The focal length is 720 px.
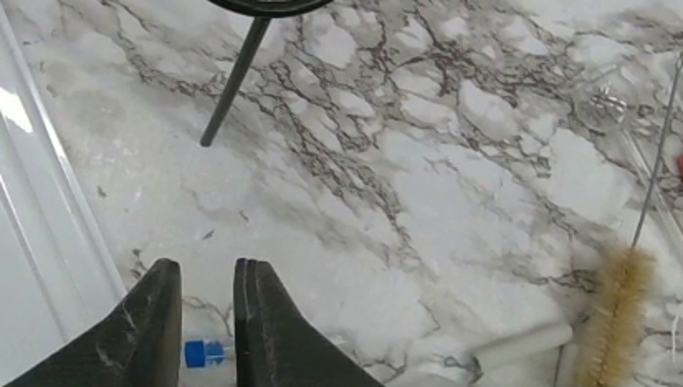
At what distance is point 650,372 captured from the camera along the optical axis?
0.41m

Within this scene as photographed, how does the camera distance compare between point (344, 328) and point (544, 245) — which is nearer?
point (344, 328)

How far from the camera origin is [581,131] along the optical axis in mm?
413

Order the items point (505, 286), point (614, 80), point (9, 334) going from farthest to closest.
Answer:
1. point (614, 80)
2. point (505, 286)
3. point (9, 334)

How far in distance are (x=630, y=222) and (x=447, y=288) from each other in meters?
0.12

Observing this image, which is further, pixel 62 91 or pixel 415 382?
pixel 415 382

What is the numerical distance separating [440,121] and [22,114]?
211 mm

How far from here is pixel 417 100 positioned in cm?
38.5

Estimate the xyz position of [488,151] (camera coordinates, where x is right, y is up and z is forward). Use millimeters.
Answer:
(77, 23, 395)

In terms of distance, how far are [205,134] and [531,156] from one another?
17.8 cm

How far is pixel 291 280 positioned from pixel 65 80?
0.15 m

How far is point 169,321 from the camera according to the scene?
0.11 metres

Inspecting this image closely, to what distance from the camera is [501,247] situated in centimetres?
39.3

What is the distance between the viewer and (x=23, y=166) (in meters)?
0.31

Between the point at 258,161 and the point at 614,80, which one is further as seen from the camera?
the point at 614,80

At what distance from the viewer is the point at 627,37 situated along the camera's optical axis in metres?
0.43

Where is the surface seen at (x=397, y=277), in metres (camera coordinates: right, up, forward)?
(0.027, -0.043, 0.374)

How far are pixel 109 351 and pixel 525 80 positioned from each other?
1.146ft

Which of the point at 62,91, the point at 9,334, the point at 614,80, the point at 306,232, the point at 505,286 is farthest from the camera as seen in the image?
the point at 614,80

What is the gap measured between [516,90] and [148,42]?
0.653 feet

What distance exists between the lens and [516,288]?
39.4cm

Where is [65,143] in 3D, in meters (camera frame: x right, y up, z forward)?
(-0.132, 0.024, 0.328)

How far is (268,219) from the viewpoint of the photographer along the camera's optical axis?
0.35m
